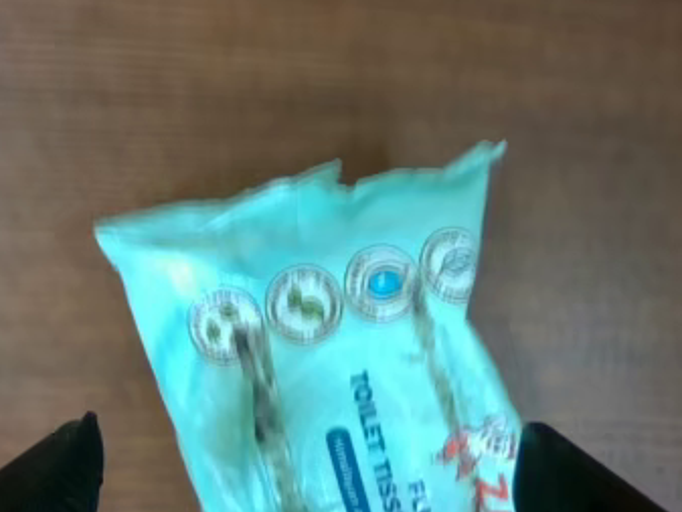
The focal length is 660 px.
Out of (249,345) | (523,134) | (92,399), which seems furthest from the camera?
(523,134)

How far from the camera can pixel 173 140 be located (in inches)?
5.84

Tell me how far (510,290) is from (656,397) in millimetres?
52

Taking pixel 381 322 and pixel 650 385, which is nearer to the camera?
pixel 381 322

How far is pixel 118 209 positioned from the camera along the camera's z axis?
146 millimetres

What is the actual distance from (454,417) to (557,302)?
5.7 cm

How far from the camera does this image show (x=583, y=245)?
17.6cm

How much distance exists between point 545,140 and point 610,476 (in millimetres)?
112

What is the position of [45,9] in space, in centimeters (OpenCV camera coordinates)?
(-6.6, -5.5, 14.0)

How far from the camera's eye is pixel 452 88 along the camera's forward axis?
0.542 feet

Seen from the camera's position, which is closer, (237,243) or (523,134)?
(237,243)

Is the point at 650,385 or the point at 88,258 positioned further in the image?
the point at 650,385

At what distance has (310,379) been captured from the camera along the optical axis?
0.126 m

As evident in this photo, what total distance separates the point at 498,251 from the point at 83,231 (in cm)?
10.1

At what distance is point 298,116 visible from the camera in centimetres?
15.6

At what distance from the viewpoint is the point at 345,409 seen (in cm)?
12.7

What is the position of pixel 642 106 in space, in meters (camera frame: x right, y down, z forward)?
(0.082, -0.041, 0.179)

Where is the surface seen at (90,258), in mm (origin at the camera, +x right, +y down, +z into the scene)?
(-56, 0, 145)

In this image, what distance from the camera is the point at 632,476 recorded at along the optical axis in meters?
0.181

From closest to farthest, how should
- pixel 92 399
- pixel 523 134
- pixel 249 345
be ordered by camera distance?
pixel 249 345
pixel 92 399
pixel 523 134

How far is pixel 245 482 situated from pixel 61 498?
5.3 centimetres

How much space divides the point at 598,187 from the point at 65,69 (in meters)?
0.136

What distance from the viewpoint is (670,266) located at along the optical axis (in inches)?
7.19
